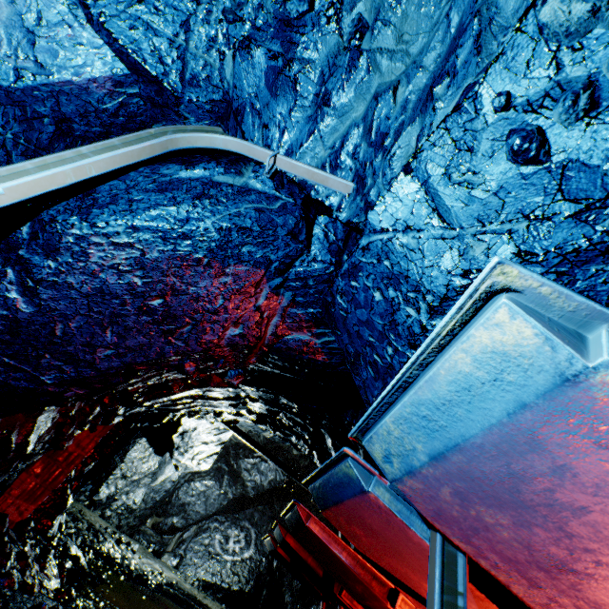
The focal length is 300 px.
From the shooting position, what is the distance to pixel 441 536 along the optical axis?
2.07m

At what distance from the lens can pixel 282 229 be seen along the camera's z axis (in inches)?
107

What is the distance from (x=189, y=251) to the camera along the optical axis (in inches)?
99.3

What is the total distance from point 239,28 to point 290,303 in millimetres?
2298

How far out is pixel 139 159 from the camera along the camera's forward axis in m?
2.41

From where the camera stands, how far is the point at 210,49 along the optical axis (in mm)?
2453

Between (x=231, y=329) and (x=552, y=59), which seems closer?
(x=552, y=59)

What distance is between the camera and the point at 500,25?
1.66 meters

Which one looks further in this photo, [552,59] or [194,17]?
[194,17]

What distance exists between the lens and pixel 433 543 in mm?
2076

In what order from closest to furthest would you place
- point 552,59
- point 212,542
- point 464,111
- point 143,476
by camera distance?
point 552,59 → point 464,111 → point 143,476 → point 212,542

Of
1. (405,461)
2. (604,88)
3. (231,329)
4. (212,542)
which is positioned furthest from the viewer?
(212,542)

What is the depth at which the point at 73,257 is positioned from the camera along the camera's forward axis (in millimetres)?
2316

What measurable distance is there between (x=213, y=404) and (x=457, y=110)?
5.95 meters

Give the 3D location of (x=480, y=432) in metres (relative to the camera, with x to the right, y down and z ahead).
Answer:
(0.76, 0.55, 1.31)

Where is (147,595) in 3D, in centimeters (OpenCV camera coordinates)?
(-406, 749, 784)

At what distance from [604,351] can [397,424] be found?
1113 mm

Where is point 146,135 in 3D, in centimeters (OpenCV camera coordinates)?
(-131, -140, 252)

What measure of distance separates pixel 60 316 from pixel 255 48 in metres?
2.67

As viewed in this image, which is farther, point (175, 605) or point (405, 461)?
point (175, 605)

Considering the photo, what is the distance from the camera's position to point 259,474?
626 inches

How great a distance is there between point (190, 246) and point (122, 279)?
620 millimetres

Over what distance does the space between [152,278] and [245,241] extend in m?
0.84
